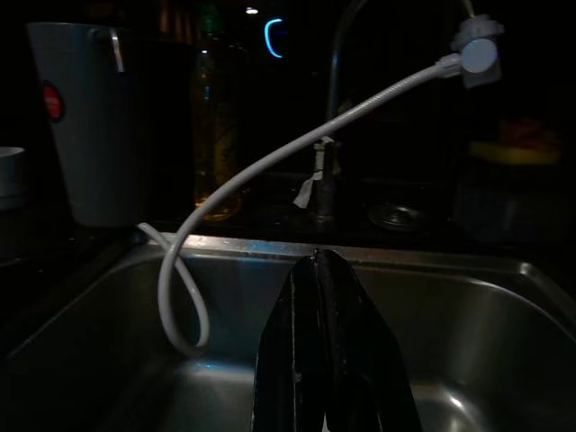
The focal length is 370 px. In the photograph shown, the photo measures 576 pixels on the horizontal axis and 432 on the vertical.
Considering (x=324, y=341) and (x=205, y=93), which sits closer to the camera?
(x=324, y=341)

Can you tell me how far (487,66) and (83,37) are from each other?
1.307 feet

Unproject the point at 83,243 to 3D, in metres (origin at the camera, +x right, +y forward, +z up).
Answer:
(-0.243, 0.435, -0.040)

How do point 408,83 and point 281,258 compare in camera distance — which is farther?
point 281,258

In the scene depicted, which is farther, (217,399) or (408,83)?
(217,399)

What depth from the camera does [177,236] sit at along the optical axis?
34.4 centimetres

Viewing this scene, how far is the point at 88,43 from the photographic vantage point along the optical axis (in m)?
0.387

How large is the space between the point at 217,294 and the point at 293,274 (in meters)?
0.410

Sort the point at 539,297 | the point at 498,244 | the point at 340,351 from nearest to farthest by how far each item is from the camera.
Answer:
the point at 340,351 → the point at 539,297 → the point at 498,244

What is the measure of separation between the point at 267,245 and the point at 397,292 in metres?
0.173

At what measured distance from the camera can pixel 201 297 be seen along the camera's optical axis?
450 mm

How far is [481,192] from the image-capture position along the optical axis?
1.493 ft

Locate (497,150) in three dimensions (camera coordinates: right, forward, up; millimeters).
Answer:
(257, 441, 72)

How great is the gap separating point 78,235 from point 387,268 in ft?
1.259

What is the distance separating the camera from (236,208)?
1.729 feet

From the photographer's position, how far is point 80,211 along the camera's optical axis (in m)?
0.466

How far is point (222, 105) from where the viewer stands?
0.456 m

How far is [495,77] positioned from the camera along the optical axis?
1.079 ft

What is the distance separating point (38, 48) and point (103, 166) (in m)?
0.140

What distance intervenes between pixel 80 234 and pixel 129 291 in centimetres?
9.7

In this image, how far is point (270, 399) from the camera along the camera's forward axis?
0.063m

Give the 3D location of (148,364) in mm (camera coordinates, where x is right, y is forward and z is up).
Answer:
(-182, 479, -205)

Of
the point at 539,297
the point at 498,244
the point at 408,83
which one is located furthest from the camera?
the point at 498,244
